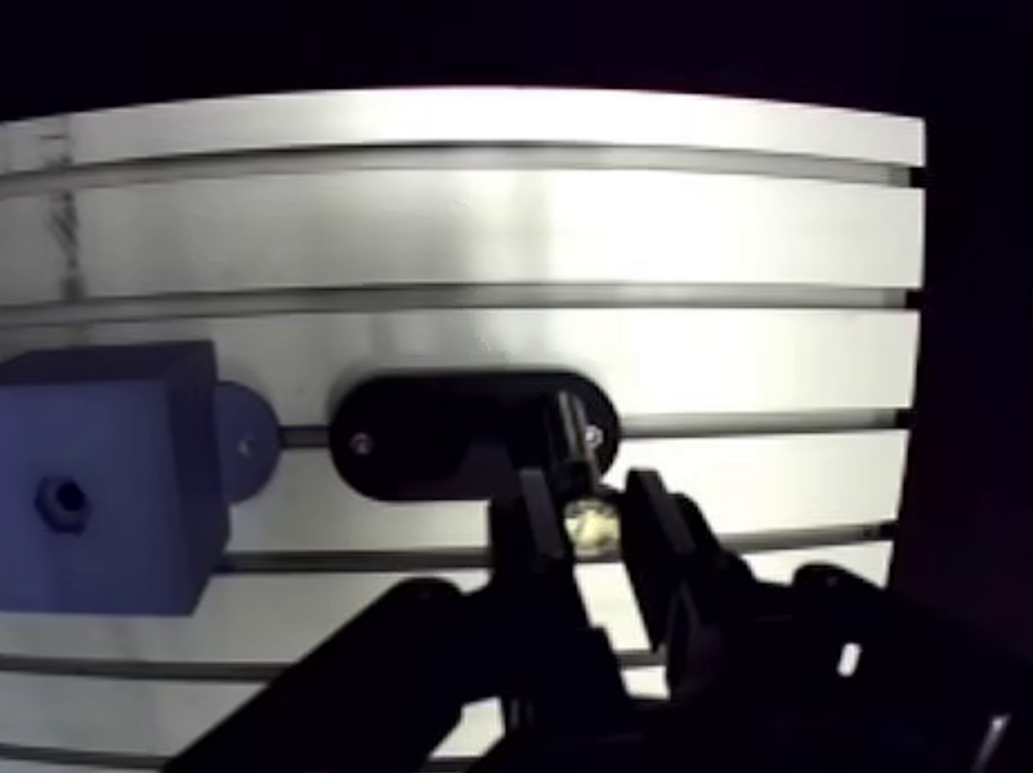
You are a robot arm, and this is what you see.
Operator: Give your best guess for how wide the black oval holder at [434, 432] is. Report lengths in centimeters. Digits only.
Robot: 4.5
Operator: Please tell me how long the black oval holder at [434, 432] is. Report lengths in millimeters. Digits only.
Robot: 104
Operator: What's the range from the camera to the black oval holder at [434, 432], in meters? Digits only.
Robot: 0.298
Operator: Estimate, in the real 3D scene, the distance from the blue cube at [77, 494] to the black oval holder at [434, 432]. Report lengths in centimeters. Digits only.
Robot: 12.2
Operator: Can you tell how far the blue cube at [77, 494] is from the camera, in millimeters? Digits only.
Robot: 250
